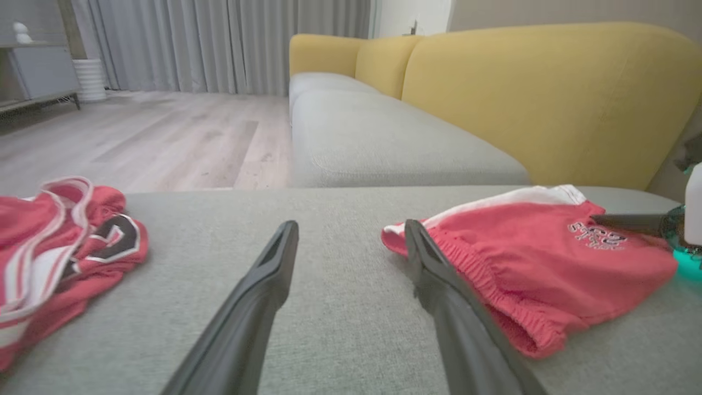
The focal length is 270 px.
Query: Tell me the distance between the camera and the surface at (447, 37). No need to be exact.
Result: The depth of the surface at (447, 37) is 1157 mm.
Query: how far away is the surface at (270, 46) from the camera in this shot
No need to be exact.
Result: Looking through the camera, the surface at (270, 46) is about 3102 mm away.
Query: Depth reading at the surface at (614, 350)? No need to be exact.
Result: The surface at (614, 350) sits 178 mm from the camera.
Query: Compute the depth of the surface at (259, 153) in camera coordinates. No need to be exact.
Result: Seen from the camera, the surface at (259, 153) lies at a depth of 1535 mm.
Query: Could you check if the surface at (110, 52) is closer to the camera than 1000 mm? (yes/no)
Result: No.
